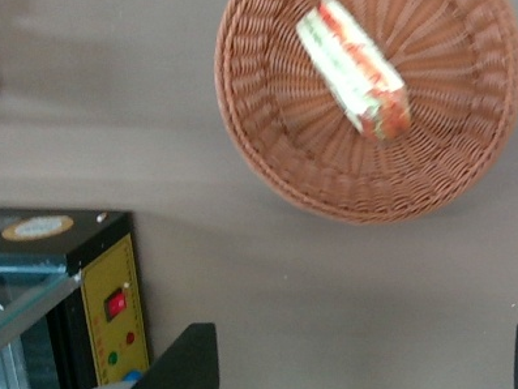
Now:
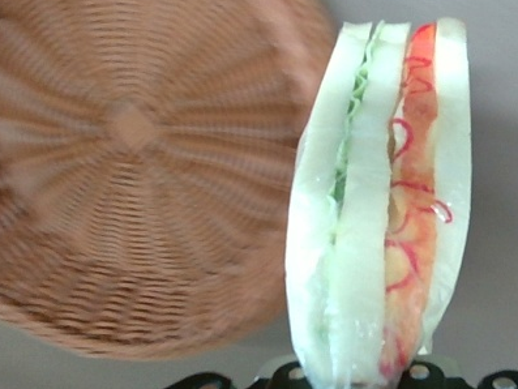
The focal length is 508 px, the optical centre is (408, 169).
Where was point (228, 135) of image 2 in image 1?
[433, 76]
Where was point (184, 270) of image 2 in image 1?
[404, 168]
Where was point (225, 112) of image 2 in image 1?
[430, 62]
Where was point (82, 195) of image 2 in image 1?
[335, 127]
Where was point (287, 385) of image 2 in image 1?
on the gripper
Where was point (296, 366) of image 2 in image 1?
on the gripper
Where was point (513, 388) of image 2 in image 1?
on the gripper
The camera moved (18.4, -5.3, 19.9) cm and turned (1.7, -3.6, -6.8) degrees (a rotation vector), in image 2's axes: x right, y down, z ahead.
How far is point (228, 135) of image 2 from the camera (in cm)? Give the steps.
Match in image 1: (433, 76)
Lens distortion: small
Without the rotation = (433, 76) rotated by (-1.7, 3.6, 6.8) degrees = (475, 96)
Shift in x = 475 - 228 = 247 px
Pixels from centre = 475 - 408 = 67 px
Depth = (focal length * move right - pixels from centre * move ahead) / shift = (508 * 18.4 - 67 * 19.9) / 247 = (9347.2 - 1333.3) / 247 = 8013.9 / 247 = 32.4 cm
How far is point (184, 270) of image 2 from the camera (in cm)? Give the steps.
Match in image 1: (404, 168)
Lens distortion: small
Without the rotation = (404, 168) rotated by (-1.7, 3.6, 6.8) degrees = (435, 184)
Shift in x = 435 - 184 = 251 px
Pixels from centre = 435 - 408 = 27 px
Depth = (focal length * move right - pixels from centre * move ahead) / shift = (508 * 18.4 - 27 * 19.9) / 251 = (9347.2 - 537.3) / 251 = 8809.9 / 251 = 35.1 cm
